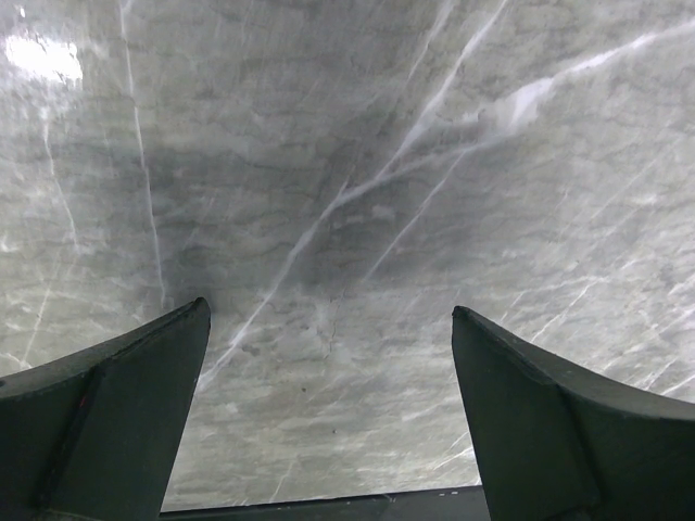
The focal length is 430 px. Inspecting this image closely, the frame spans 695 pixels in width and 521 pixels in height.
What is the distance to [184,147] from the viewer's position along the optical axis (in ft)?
0.387

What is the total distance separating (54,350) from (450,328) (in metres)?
0.159

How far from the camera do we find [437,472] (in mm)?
289

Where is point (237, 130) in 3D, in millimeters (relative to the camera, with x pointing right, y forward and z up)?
(-30, 118, 37)

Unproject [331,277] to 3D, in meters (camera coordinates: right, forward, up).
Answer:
(-0.005, 0.159, -0.005)

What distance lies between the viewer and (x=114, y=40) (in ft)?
0.326

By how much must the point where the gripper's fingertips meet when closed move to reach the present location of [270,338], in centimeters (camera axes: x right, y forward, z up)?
(-2.5, 2.4, -1.3)

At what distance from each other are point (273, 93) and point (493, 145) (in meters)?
0.072

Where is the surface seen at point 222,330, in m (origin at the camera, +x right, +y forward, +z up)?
(-0.048, 0.165, -0.026)

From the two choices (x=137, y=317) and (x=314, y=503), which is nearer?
(x=137, y=317)

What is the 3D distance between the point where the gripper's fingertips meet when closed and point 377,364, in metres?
0.061

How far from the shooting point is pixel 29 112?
0.344 ft

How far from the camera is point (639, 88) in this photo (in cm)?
13.6

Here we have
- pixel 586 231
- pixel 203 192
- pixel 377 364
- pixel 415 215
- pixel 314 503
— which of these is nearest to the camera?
pixel 203 192

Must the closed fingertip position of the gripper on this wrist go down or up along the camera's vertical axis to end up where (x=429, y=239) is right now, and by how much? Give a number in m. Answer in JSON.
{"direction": "up", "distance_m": 0.027}

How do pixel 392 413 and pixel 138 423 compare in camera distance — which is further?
pixel 392 413

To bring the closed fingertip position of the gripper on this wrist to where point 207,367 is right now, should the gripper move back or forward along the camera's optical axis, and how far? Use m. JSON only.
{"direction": "forward", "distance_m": 0.027}

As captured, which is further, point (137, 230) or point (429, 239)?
point (429, 239)

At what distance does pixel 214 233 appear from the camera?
137 mm

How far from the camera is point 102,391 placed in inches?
3.35

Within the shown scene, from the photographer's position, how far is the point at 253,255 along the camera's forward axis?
146 mm

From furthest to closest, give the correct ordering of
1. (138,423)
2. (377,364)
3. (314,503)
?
(314,503) > (377,364) > (138,423)

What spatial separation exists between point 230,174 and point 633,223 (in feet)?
0.529

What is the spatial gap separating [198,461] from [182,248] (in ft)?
0.453

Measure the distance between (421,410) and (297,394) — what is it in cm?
7.5

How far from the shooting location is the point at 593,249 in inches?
7.07

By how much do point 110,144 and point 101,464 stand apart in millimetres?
79
